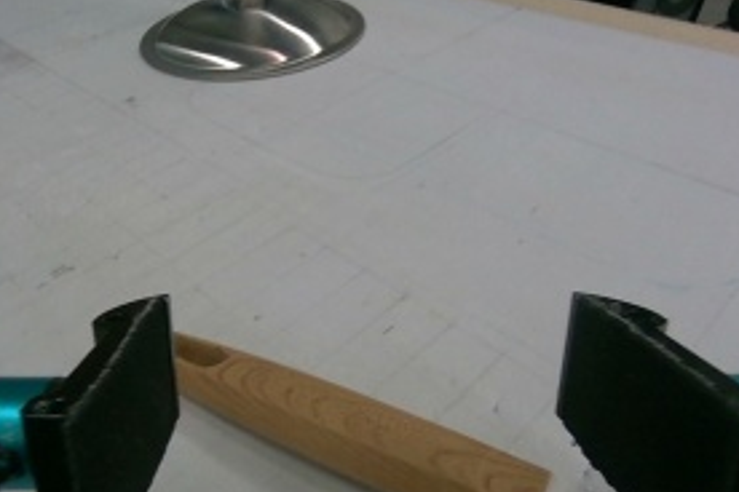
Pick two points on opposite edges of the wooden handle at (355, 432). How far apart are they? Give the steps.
Actual span ≈ 1.9 cm
Edge pixels: (339, 471), (369, 400)
Apparent span = sqrt((369 - 339)^2 + (471 - 400)^2) = 77 px
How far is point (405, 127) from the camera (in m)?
0.28
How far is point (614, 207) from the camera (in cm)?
22.2
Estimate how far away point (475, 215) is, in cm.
22.6
